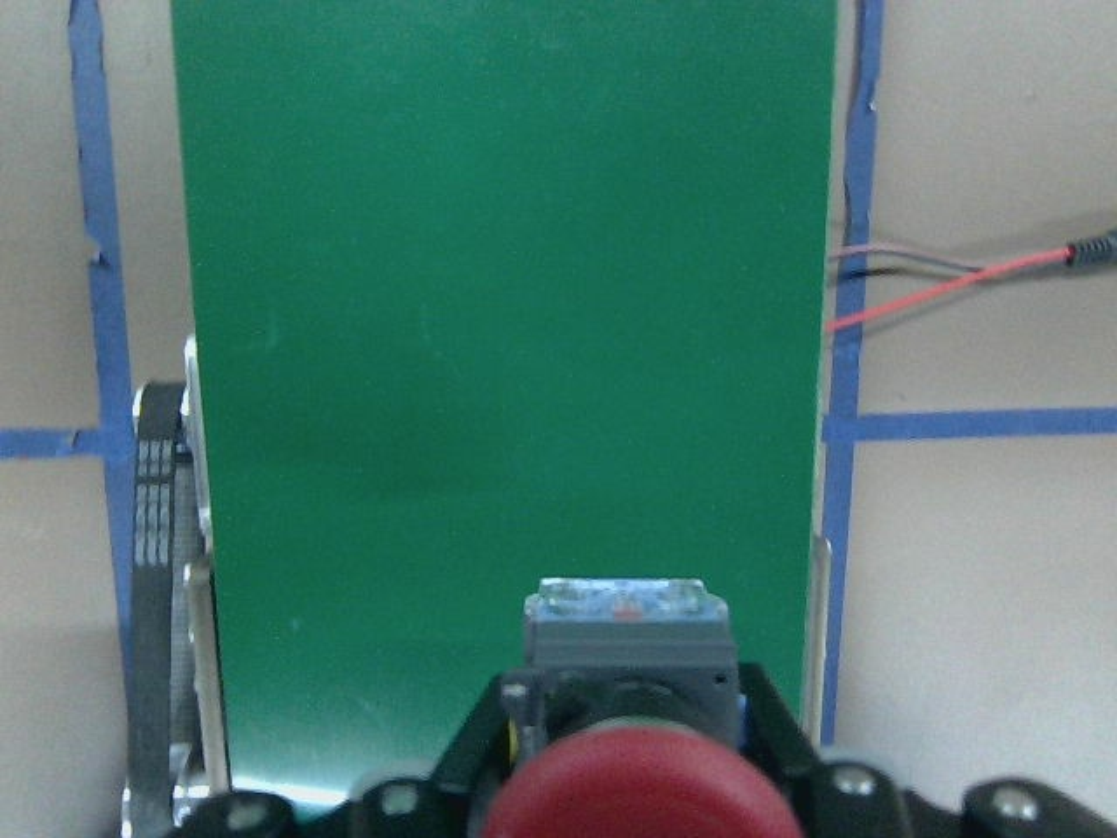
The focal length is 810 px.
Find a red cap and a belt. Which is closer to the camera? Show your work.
Red cap: pixel (629, 800), depth ≈ 10.8 cm
Belt: pixel (507, 313), depth ≈ 19.1 cm
Comparison: 10.8 < 19.1
Closer to the camera: red cap
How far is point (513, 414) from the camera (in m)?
0.195
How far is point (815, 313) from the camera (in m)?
0.197
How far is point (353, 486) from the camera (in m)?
0.194
